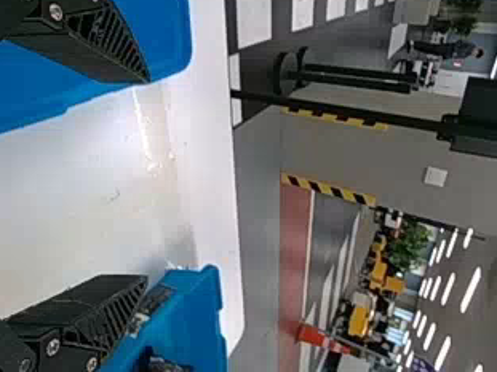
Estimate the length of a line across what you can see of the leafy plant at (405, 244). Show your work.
Physical size: about 83.3 cm
Edge pixels: (396, 240), (421, 253)
Apparent size = sqrt((421 - 396)^2 + (253 - 240)^2) = 28 px
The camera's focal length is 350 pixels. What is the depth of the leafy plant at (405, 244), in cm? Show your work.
Distance = focal length * physical size / apparent size = 350 * 83.3 / 28 = 1041.2 cm
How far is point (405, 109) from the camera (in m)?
2.441
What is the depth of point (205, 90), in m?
0.539
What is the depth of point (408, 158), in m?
2.351
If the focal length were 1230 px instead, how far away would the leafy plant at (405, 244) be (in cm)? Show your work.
Distance = focal length * physical size / apparent size = 1230 * 83.3 / 28 = 3659.2 cm
